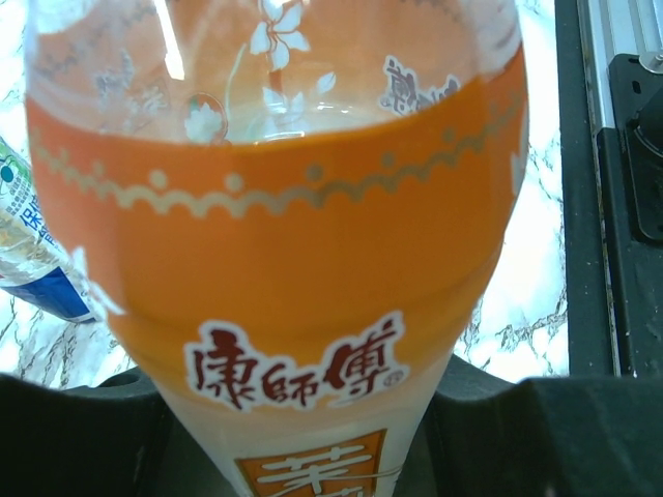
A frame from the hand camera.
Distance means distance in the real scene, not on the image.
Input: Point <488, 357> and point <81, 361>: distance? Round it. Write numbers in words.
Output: Twenty-five centimetres.
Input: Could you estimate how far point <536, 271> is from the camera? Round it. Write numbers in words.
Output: Twenty-seven centimetres.
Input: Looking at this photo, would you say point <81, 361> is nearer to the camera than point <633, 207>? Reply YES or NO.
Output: YES.
